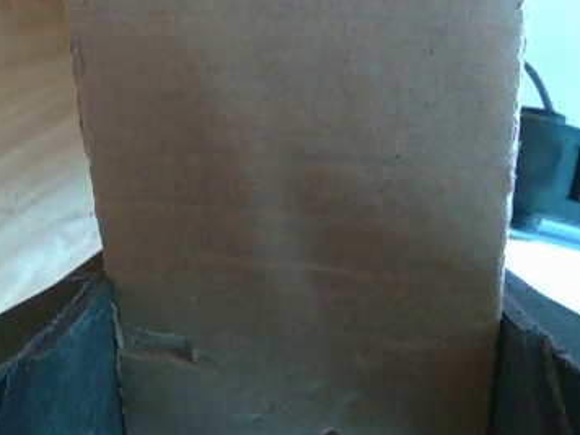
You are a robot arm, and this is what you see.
depth to the surface at (419, 13)	7.8 centimeters
the surface at (272, 277) depth	10.1 centimeters
greater camera distance (the surface at (129, 271), the surface at (26, 155))	the surface at (26, 155)
estimated 3D distance, the surface at (268, 38) to the surface at (419, 13)	1.8 centimeters
